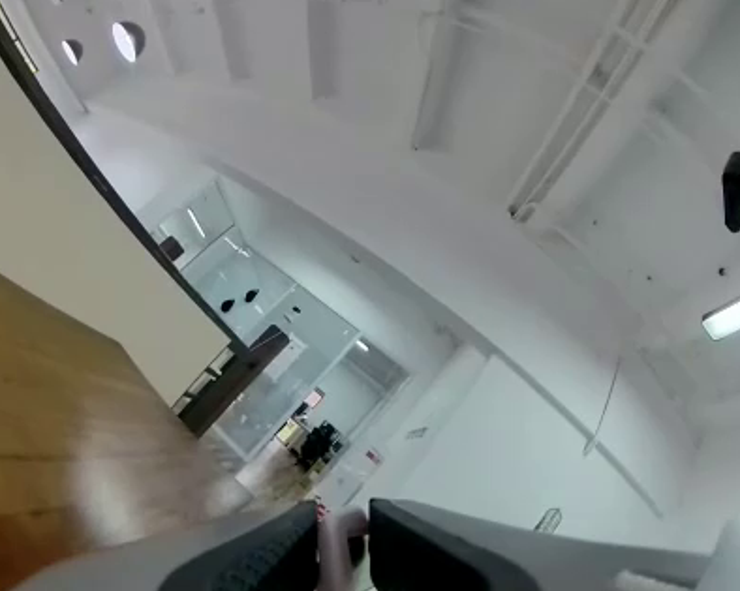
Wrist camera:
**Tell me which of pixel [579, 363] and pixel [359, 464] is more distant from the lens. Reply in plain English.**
Out of pixel [579, 363] and pixel [359, 464], the one further from the camera is pixel [359, 464].

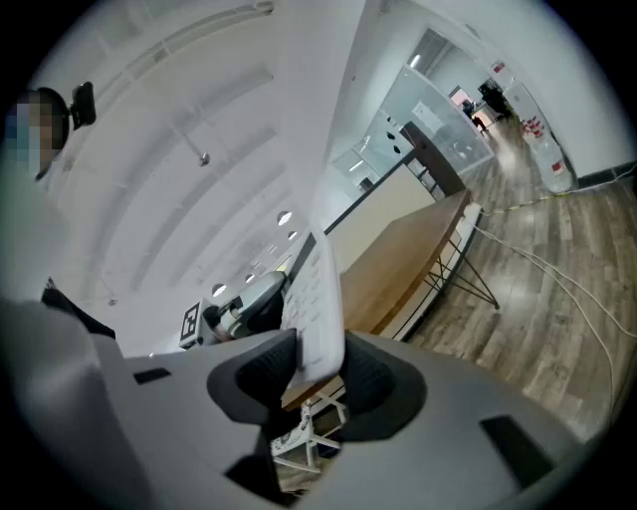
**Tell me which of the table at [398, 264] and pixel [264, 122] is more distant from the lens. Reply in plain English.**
Out of the table at [398, 264] and pixel [264, 122], the one further from the camera is pixel [264, 122].

